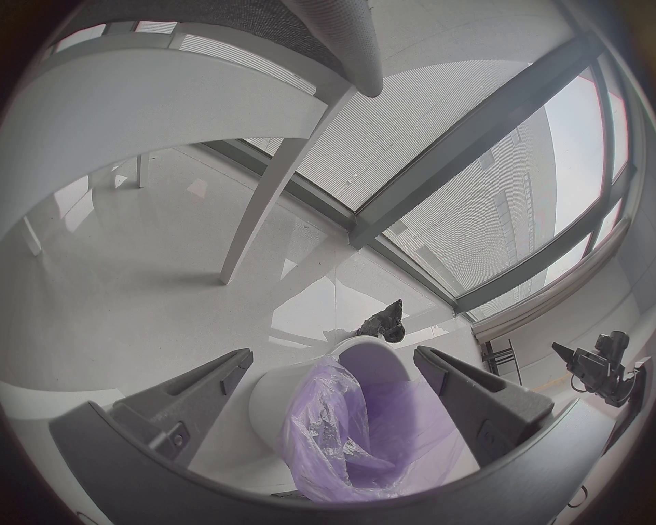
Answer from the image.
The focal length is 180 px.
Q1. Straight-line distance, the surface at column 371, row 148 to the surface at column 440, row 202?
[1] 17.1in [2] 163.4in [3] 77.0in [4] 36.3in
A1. 1

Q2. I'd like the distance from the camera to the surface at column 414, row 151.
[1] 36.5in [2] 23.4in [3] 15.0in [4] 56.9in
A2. 2

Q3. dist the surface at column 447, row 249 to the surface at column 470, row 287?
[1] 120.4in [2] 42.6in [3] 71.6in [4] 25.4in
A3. 4

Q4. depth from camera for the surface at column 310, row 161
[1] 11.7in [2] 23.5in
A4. 2

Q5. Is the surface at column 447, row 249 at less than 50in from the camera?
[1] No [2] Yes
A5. 2

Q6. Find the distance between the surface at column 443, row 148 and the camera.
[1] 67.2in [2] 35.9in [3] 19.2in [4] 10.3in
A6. 3

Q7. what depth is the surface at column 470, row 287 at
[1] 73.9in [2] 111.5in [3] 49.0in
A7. 3

